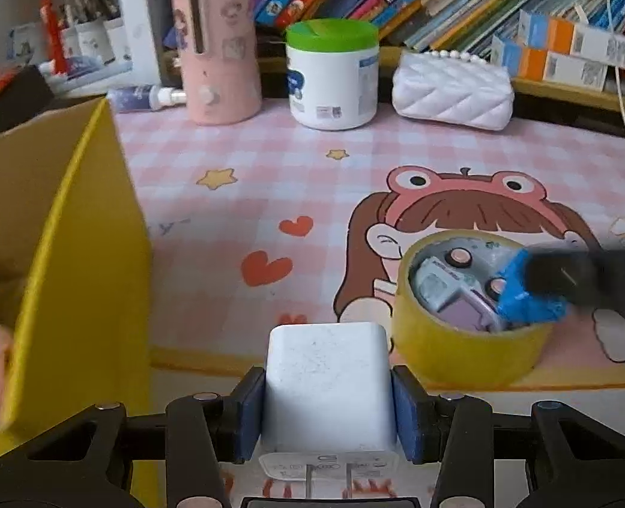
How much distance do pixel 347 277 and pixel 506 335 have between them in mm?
118

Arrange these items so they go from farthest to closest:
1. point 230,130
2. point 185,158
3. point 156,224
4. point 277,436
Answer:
1. point 230,130
2. point 185,158
3. point 156,224
4. point 277,436

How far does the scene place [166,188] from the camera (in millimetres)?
378

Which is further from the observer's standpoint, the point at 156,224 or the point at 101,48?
the point at 101,48

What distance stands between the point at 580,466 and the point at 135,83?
0.61 metres

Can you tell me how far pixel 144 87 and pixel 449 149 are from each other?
36.6cm

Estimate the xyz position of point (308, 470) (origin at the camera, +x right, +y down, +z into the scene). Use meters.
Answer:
(-0.002, 0.068, 0.129)

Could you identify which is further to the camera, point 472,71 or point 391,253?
point 472,71

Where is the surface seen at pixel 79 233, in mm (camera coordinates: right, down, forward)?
(-95, -9, 165)

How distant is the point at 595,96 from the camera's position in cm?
45.2

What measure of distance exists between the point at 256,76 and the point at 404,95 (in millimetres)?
162

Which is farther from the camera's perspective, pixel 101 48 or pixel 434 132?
pixel 101 48

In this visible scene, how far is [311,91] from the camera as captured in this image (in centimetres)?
41.6

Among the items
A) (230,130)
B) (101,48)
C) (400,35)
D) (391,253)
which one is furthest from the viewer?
(101,48)

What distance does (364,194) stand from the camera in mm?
356

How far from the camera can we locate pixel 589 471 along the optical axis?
60 mm

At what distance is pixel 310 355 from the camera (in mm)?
145

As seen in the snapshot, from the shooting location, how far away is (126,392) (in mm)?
182

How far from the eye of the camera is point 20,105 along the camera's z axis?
547 millimetres

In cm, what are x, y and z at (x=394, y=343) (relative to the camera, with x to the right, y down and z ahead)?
(4.5, 5.0, 24.5)

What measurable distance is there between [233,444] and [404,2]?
1.812 feet

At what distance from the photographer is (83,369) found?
0.458 ft

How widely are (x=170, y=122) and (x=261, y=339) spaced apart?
0.34 m
